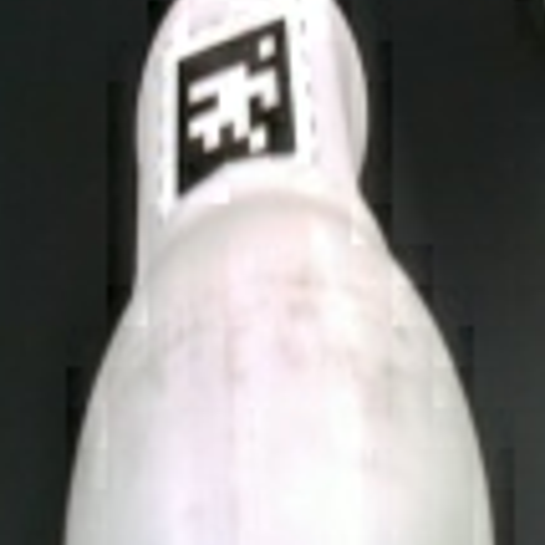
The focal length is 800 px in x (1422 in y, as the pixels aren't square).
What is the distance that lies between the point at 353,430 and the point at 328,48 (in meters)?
0.053

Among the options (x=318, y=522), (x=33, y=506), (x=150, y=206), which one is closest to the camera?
(x=318, y=522)

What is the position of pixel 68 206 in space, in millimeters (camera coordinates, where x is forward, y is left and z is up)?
(179, 46, 8)

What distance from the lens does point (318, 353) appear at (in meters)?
0.098

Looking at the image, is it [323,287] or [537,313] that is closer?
[323,287]

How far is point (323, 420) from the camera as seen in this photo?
0.314 ft

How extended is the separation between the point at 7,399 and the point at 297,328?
0.283 ft

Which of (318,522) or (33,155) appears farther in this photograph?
(33,155)

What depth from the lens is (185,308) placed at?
0.103 meters

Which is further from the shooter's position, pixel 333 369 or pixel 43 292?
pixel 43 292

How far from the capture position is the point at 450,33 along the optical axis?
0.630ft

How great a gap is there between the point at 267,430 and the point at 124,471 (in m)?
0.018

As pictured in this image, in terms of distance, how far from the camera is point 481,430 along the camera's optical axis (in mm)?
158

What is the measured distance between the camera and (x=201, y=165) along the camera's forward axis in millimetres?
127

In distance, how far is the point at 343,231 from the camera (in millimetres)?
112

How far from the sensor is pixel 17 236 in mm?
177

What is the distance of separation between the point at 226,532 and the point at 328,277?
0.023 m

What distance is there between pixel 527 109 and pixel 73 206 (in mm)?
103

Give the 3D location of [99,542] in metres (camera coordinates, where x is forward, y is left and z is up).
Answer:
(0.099, 0.021, -0.018)

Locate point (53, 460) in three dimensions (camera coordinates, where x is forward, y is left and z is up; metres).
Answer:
(0.159, 0.043, -0.021)

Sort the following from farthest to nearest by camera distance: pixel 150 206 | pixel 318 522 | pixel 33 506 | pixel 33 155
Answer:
pixel 33 155 → pixel 33 506 → pixel 150 206 → pixel 318 522

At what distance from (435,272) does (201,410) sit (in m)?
0.086

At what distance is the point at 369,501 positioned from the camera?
9.5 centimetres
